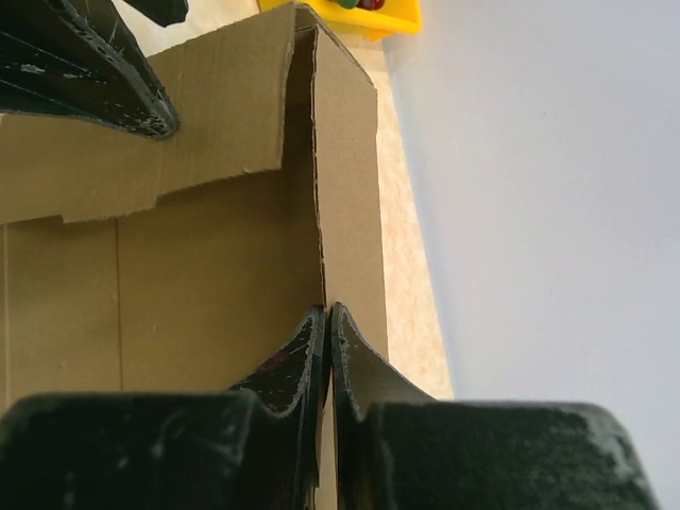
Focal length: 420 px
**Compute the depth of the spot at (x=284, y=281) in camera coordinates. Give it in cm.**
20.5 cm

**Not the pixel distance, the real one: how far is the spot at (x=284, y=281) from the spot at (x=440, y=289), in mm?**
491 mm

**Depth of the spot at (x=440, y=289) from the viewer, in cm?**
65.8 cm

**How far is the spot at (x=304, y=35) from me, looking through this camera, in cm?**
13.9 cm

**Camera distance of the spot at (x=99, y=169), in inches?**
6.6 in

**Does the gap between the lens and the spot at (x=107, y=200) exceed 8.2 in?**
no

